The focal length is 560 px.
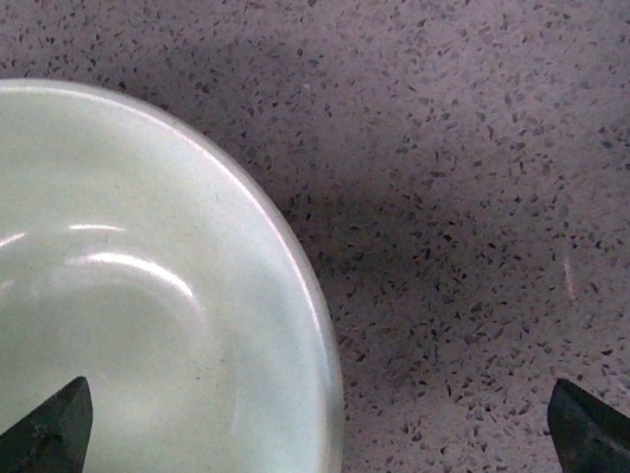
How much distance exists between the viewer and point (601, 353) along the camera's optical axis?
160 millimetres

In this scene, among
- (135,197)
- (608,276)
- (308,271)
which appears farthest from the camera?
(608,276)

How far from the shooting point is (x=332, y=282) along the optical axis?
16.1cm

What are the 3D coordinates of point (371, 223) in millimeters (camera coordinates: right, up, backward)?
(16, 3, -164)

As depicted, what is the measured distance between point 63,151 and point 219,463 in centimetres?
9.1

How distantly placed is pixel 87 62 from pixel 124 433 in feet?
0.372

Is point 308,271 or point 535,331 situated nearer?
point 308,271

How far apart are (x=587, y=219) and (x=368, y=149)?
0.213 ft

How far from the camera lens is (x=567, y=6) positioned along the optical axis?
0.173 m

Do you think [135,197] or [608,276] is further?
[608,276]

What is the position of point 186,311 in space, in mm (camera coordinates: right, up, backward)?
(-38, -22, -158)

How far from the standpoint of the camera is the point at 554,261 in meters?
0.163

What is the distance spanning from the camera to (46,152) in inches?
5.04

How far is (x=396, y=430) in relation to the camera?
0.156m

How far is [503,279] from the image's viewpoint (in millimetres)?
162

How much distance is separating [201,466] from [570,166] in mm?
135

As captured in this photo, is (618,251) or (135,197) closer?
(135,197)

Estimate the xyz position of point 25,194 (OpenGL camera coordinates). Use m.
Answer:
(-0.077, 0.011, -0.142)

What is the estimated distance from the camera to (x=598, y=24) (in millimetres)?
172

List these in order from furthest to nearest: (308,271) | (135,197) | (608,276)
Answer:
(608,276) > (135,197) > (308,271)

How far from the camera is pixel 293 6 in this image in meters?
0.172

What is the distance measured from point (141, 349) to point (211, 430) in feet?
0.102

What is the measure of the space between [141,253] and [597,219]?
131mm
